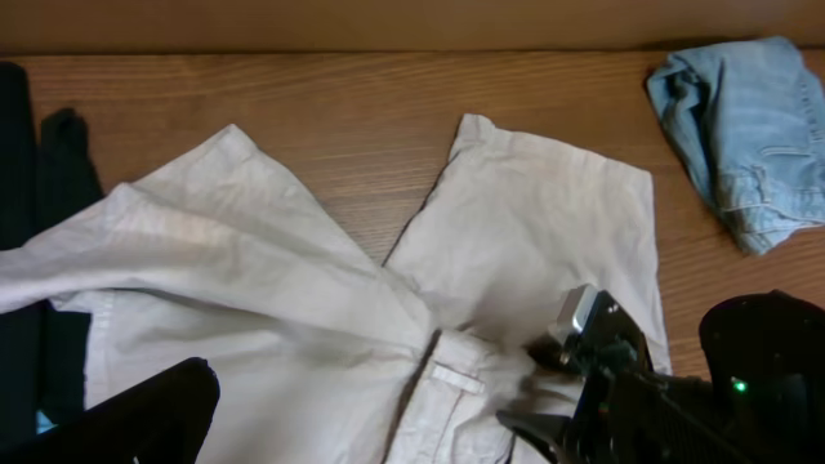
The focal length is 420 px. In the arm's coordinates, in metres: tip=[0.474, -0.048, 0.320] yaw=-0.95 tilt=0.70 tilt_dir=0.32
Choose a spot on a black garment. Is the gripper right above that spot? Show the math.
Black garment: at (49, 186)
Where the gripper would land: (332, 336)
Gap right in the picture ≈ -0.250 m
Gap up in the picture ≈ 0.126 m
Picture right, in the arm's axes = (cos(yaw), sin(yaw)) = (cos(-0.95), sin(-0.95)) = (0.582, -0.813)
Picture up, in the arm's axes = (-sin(yaw), cos(yaw)) = (0.813, 0.582)
Move = gap right × picture right + gap up × picture up = -0.250 × (0.582, -0.813) + 0.126 × (0.813, 0.582) = (-0.043, 0.277) m
New position = tip + move = (0.474, -0.048) + (-0.043, 0.277) = (0.431, 0.229) m
Distance to move = √((-0.043)² + 0.277²) = 0.280 m
Lined up (within 0.02 m)? 0.280 ≥ 0.02, so no
